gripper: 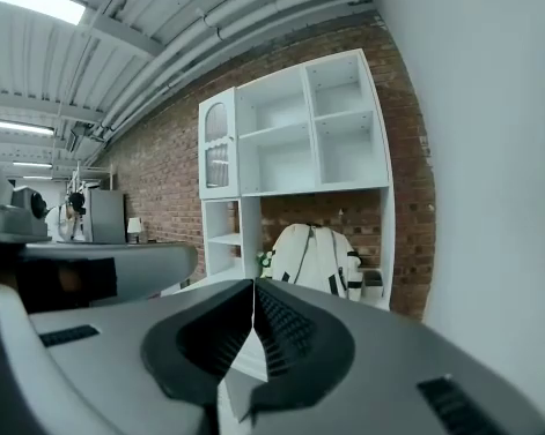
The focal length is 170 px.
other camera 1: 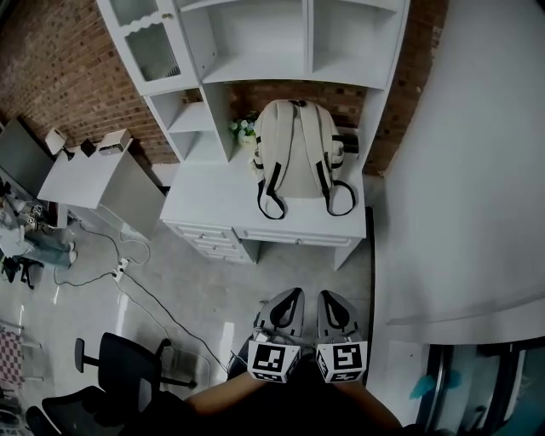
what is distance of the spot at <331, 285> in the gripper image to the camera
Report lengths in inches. 24.1 inches
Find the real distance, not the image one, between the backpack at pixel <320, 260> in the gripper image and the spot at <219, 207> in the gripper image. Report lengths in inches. 28.5 inches
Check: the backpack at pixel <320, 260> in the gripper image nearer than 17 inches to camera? No
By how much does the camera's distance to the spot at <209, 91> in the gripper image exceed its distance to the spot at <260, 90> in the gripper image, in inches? 17.6 inches
